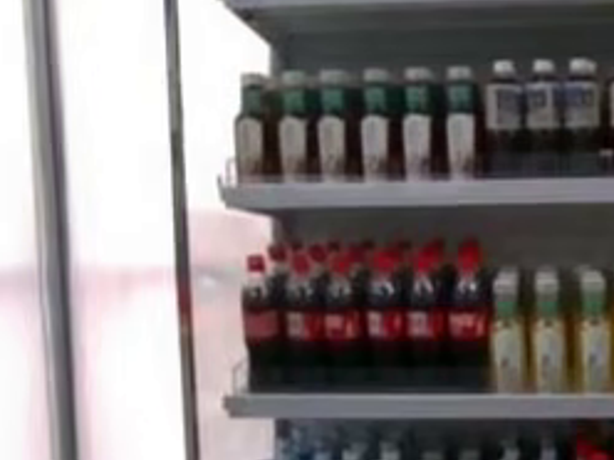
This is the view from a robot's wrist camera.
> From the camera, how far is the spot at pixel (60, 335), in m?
~2.121 m.
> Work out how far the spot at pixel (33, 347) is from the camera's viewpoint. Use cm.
~214.0 cm.
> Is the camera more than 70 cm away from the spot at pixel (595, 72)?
Yes.
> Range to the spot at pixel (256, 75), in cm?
~141.7 cm.
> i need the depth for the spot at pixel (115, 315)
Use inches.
~84.4 in.
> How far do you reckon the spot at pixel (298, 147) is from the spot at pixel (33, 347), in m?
~1.060 m.
